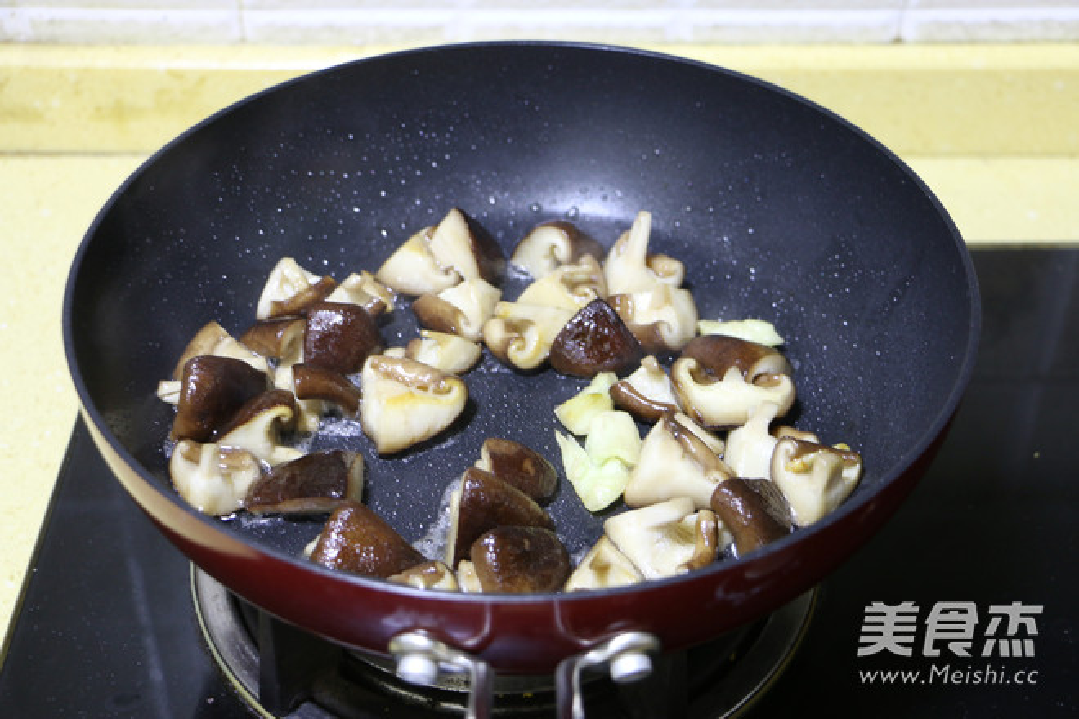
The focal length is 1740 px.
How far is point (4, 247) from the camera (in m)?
0.728
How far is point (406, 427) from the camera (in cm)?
58.6
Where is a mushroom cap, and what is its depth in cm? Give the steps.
Position in the image: (308, 484)
Edge pixels: (246, 502), (362, 469)
Span in the image = √((362 - 246)² + (502 - 469)²) = 121 px
Actual span ≈ 3.8 cm
Depth = focal length × actual span / span in the image = 1740 × 3.8 / 121 = 54.6 cm
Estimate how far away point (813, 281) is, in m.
0.641
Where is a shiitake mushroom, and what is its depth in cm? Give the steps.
Position in the image: (363, 544)
Edge pixels: (319, 533), (425, 561)
Span in the image = √((425 - 319)² + (561 - 533)²) = 110 px
Actual span ≈ 3.3 cm
Depth = focal length × actual span / span in the image = 1740 × 3.3 / 110 = 52.2 cm
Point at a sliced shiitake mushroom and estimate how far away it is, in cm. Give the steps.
Position in the image: (731, 379)
Edge pixels: (671, 378), (793, 383)
Span in the image = √((793 - 671)² + (383 - 378)²) = 122 px
Actual span ≈ 4.2 cm
Depth = focal length × actual span / span in the image = 1740 × 4.2 / 122 = 59.9 cm
